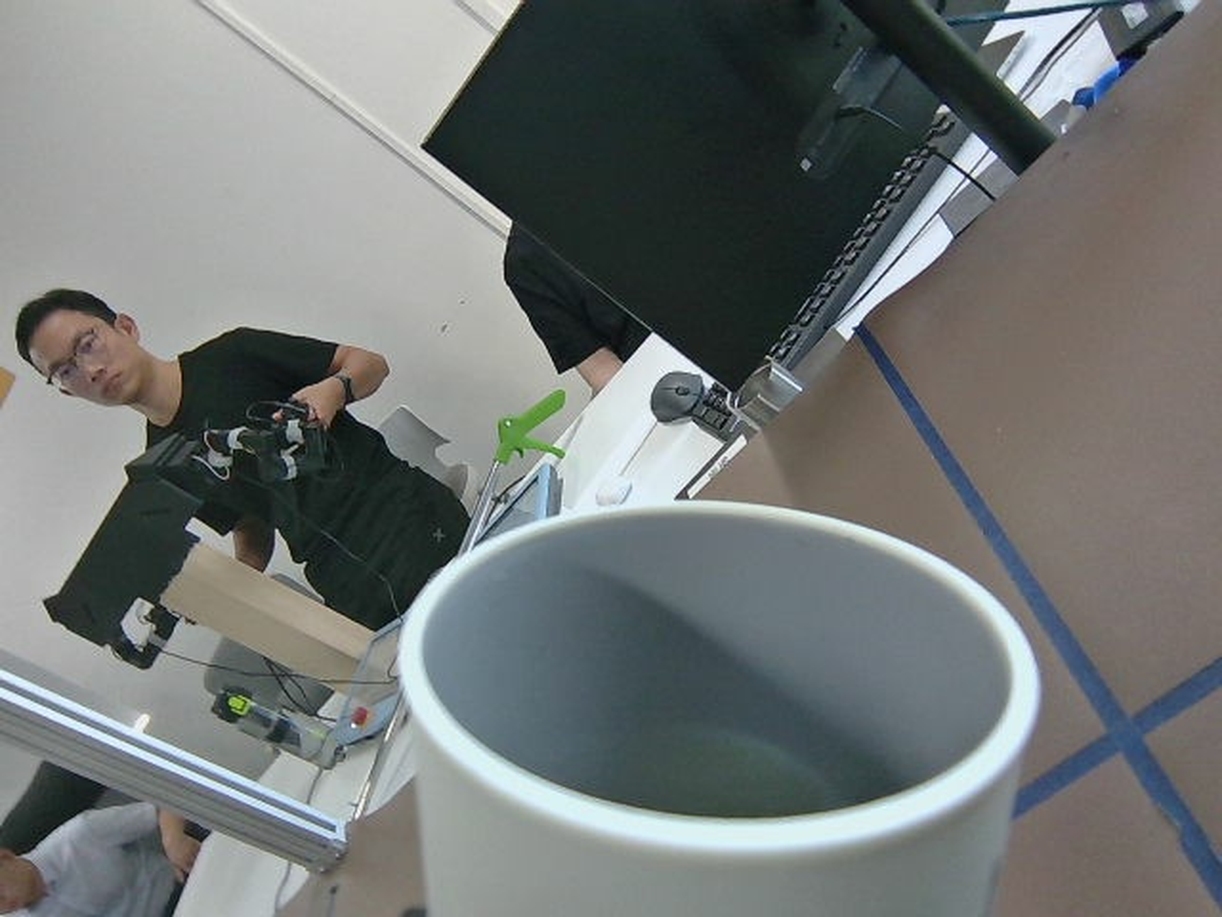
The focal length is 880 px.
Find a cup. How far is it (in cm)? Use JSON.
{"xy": [690, 707], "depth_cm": 15.6}
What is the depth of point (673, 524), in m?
0.147
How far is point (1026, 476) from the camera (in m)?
0.472
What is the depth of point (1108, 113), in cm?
59.0
